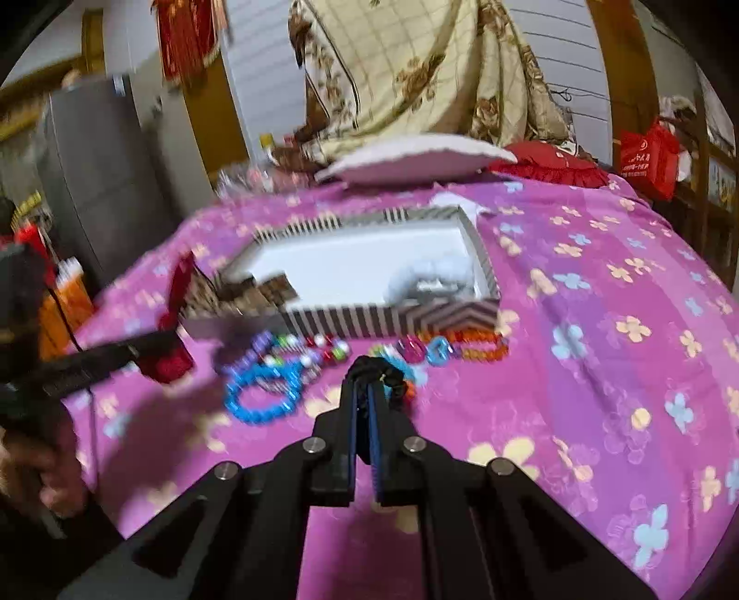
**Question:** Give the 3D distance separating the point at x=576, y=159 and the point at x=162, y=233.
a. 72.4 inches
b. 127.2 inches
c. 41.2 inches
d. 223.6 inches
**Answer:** a.

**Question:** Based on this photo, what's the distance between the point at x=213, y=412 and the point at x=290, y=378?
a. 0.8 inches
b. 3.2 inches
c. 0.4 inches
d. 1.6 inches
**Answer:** b.

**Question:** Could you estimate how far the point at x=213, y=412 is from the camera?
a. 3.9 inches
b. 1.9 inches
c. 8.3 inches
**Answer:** c.

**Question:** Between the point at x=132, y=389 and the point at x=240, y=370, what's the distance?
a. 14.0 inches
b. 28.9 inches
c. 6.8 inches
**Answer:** c.

